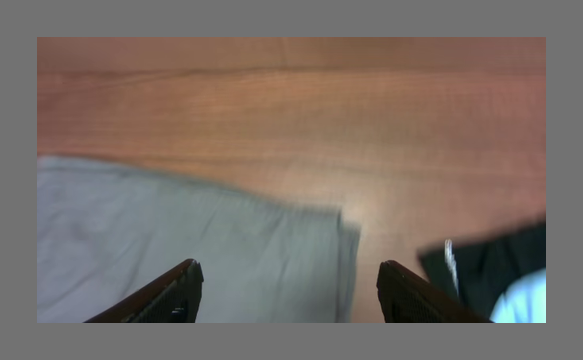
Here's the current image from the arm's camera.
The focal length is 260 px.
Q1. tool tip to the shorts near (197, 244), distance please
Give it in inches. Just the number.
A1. 11.5

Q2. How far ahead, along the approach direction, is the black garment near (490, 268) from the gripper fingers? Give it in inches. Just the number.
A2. 5.7

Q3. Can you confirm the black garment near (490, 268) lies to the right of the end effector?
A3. yes

